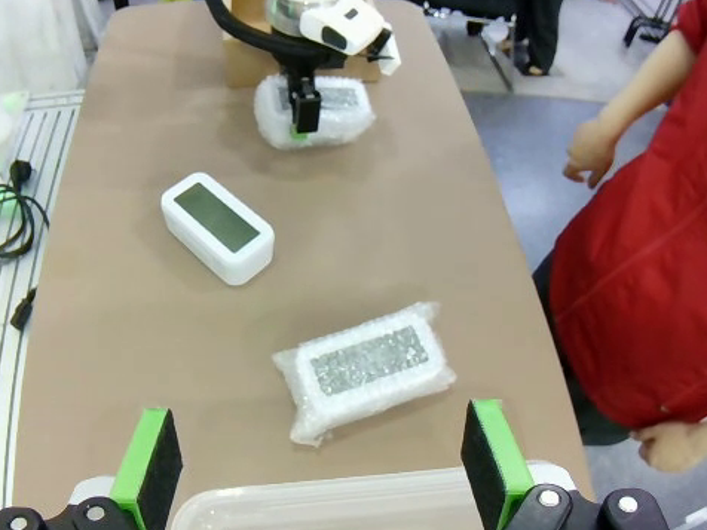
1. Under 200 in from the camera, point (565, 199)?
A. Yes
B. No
A
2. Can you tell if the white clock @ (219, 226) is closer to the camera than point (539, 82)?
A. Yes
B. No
A
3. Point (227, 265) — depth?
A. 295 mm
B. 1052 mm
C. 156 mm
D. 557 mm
D
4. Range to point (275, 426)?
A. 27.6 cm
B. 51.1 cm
B
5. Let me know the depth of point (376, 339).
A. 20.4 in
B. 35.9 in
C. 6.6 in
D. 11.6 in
A
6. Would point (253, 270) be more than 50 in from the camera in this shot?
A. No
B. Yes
A
